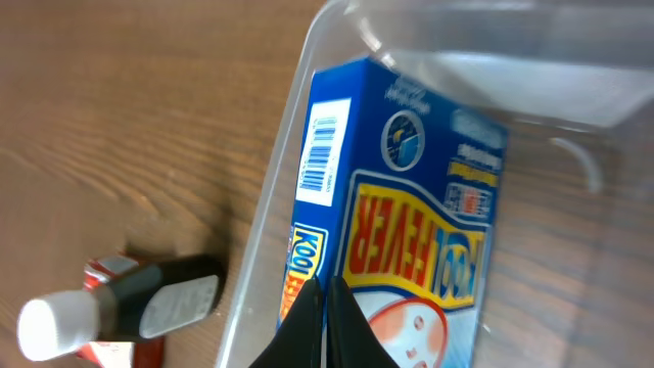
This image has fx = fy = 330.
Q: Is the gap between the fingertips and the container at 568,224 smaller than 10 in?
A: yes
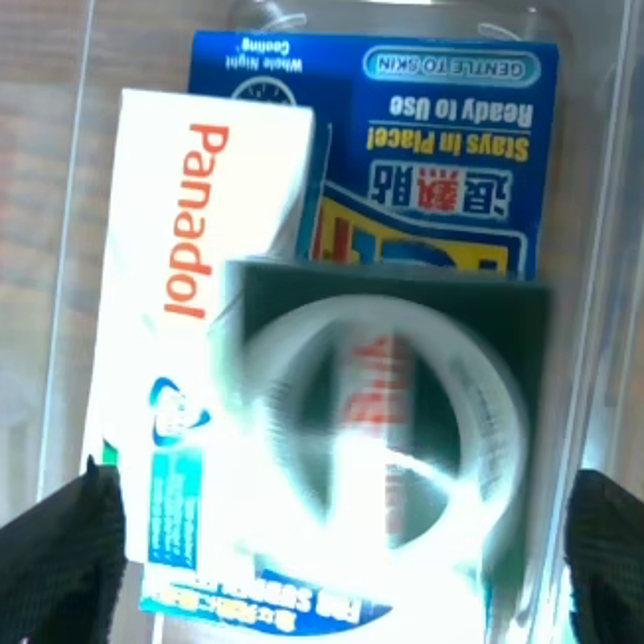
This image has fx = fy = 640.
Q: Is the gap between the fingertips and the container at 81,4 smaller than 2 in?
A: no
